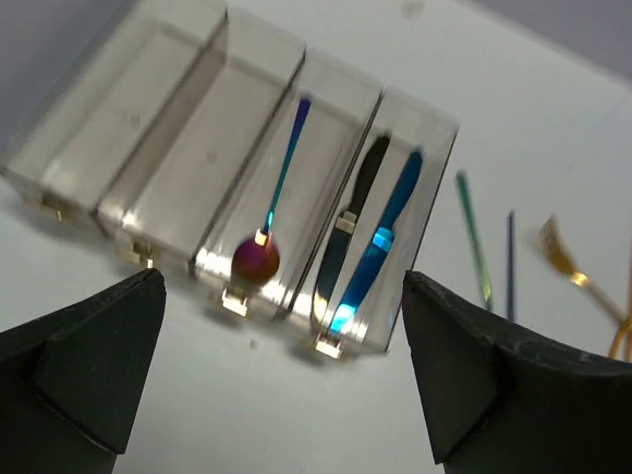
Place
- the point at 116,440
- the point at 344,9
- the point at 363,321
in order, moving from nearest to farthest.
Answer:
the point at 116,440 → the point at 363,321 → the point at 344,9

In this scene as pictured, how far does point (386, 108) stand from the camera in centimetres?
41.2

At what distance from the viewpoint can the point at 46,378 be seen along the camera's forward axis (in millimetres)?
79

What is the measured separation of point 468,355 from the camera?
92 millimetres

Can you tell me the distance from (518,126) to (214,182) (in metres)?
0.353

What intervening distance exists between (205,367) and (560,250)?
37.7 centimetres

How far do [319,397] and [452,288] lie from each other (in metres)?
0.164

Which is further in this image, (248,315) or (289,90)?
(289,90)

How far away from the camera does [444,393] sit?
107 millimetres

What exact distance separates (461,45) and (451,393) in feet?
1.690

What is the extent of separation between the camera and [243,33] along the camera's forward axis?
39.9 cm

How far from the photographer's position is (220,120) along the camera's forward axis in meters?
0.410

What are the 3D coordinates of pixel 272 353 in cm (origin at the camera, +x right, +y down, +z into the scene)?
(-3.6, 9.8, 35.8)

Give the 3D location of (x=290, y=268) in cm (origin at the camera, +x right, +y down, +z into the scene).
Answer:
(-2.3, 2.8, 38.2)

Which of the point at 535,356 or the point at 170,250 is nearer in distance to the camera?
the point at 535,356

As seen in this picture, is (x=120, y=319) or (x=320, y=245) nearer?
(x=120, y=319)

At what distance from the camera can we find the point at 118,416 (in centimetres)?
11.0

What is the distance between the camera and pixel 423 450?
363mm

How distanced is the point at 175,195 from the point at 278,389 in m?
0.190

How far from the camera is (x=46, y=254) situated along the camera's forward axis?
1.109 ft

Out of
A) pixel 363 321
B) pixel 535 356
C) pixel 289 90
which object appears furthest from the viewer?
pixel 289 90

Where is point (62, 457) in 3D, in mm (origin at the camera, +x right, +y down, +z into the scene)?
(-52, 45, 85)

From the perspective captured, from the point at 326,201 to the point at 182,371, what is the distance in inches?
7.77
